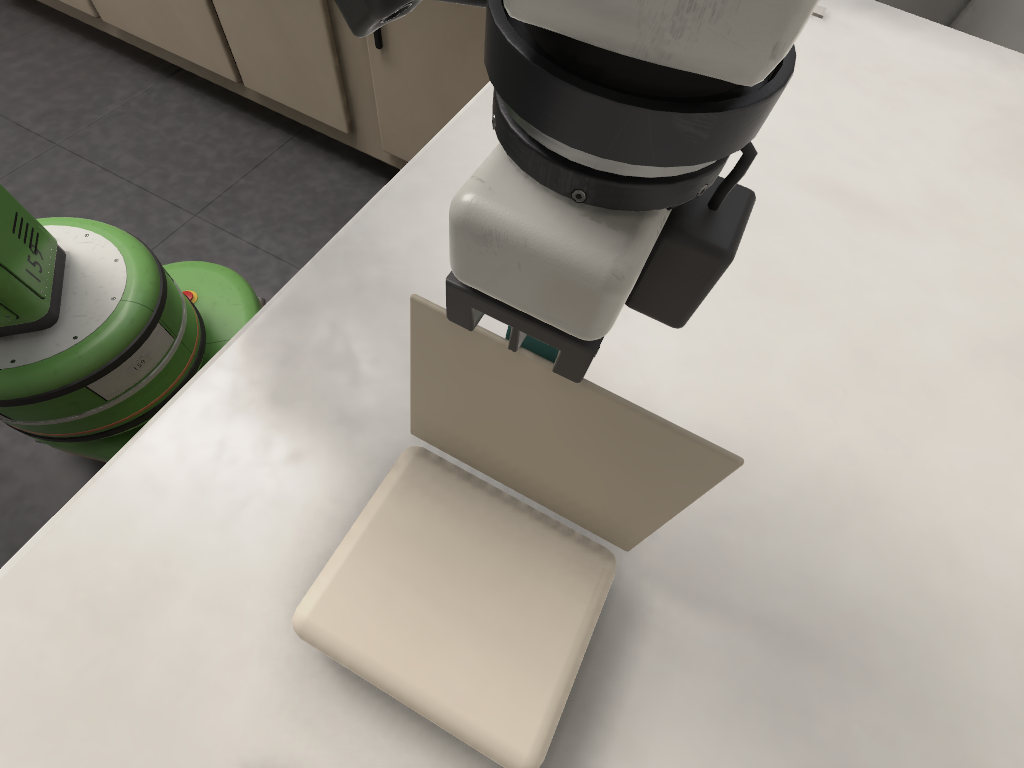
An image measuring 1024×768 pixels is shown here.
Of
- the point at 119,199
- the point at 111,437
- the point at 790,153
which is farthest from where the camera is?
the point at 119,199

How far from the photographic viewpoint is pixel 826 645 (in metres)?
0.335

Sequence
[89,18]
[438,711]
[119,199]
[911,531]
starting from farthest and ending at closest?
[89,18]
[119,199]
[911,531]
[438,711]

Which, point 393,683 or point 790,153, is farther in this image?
point 790,153

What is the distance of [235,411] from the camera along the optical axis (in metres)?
0.366

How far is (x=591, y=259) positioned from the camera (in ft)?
0.361

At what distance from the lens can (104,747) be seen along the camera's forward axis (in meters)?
0.269

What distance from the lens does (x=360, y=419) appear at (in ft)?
1.228

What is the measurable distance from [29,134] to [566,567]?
2402 millimetres

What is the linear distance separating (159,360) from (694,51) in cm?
109.1

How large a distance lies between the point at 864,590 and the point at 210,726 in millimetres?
445

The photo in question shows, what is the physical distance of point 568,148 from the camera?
0.348 feet

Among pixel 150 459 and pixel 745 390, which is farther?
pixel 745 390

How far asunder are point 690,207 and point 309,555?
0.315m

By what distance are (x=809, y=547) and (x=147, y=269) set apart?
1.099m

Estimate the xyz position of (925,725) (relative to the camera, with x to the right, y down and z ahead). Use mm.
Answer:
(274, 227, 319)

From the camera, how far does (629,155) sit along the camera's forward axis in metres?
0.099

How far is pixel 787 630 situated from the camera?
33.7 centimetres

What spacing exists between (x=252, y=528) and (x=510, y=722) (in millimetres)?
209

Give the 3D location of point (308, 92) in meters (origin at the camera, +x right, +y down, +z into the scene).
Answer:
(-0.638, -0.914, 1.507)

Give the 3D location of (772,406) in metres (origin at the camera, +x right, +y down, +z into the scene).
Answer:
(0.228, 0.020, 0.421)

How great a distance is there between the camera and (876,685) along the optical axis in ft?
1.072

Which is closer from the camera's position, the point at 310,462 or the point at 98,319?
the point at 310,462
